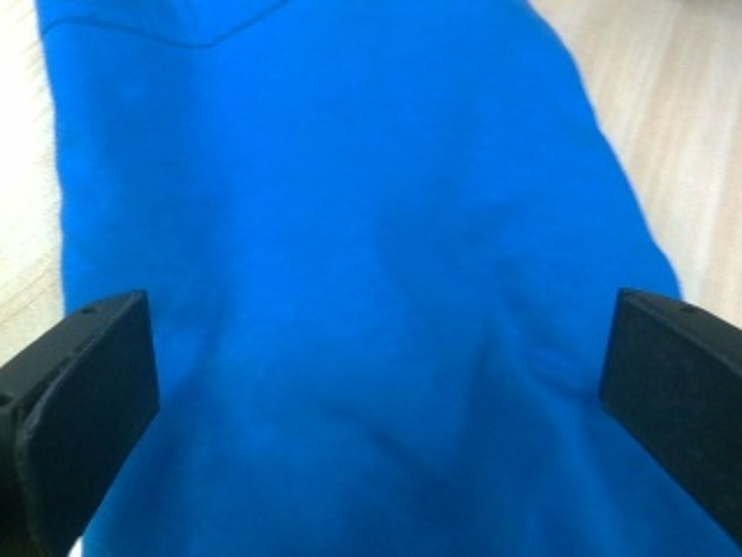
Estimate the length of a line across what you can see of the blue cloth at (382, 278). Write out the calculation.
True span ≈ 13.6 cm
Endpoints: (63, 278), (673, 278)
Span in pixels = 673 − 63 = 610 px
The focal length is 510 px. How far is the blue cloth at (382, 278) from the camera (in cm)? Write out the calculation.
Distance from the camera = focal length × true span ÷ span in pixels = 510 × 13.6 ÷ 610 = 11.4 cm
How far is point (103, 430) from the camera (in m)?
0.075
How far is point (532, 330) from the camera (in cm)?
10.7
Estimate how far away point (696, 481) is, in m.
0.073
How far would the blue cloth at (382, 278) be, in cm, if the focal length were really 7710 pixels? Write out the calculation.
Distance from the camera = focal length × true span ÷ span in pixels = 7710 × 13.6 ÷ 610 = 171.9 cm
